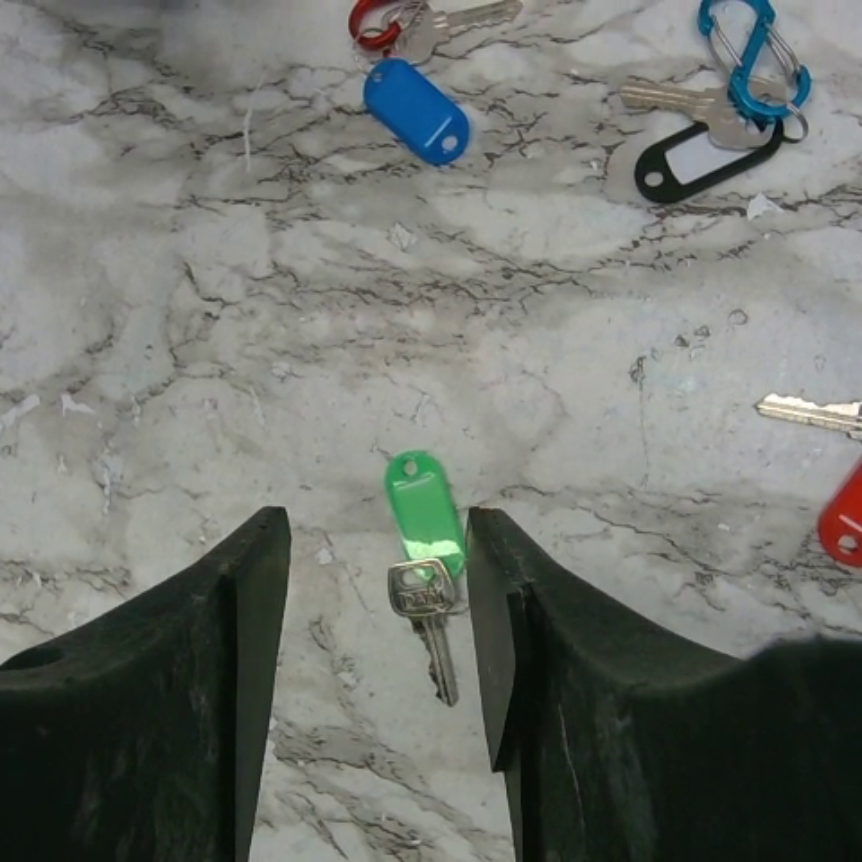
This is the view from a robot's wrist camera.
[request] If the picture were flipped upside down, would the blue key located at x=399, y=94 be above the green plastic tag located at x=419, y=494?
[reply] no
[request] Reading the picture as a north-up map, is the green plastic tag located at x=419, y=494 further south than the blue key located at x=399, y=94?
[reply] yes
